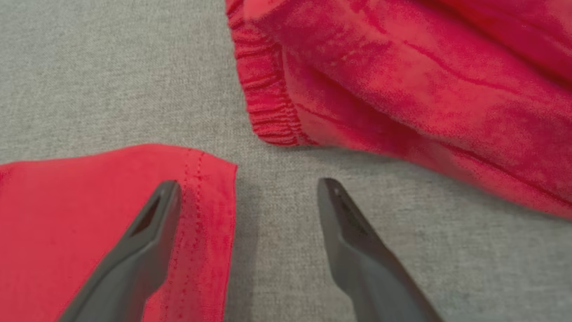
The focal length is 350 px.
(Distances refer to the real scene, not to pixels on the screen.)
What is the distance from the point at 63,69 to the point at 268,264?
0.451 ft

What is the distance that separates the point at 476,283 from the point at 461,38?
0.069 m

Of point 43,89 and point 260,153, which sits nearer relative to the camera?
point 260,153

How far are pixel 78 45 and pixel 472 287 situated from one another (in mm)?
194

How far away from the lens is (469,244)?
111 millimetres

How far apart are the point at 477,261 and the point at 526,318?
19mm

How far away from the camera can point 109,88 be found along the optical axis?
0.483 feet

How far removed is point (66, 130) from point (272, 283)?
111 millimetres

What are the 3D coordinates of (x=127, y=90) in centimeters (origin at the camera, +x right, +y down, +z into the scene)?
(-7.0, -3.2, 14.5)

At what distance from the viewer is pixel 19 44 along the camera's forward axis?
16.9cm

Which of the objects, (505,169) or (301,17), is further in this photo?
(505,169)

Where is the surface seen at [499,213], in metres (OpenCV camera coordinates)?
(0.065, 0.016, 0.114)

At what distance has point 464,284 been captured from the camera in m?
0.108

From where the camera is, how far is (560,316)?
104 millimetres

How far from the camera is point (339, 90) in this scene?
3.67 inches

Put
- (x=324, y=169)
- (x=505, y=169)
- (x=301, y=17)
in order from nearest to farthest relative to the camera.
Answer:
(x=301, y=17)
(x=505, y=169)
(x=324, y=169)

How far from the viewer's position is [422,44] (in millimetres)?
89

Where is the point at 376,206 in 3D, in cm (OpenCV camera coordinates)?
(2.9, 1.5, 11.7)

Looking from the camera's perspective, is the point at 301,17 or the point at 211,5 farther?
the point at 211,5

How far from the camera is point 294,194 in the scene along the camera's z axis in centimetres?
12.1

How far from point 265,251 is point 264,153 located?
35 millimetres

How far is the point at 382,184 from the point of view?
0.120 m

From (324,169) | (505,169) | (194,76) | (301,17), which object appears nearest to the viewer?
(301,17)
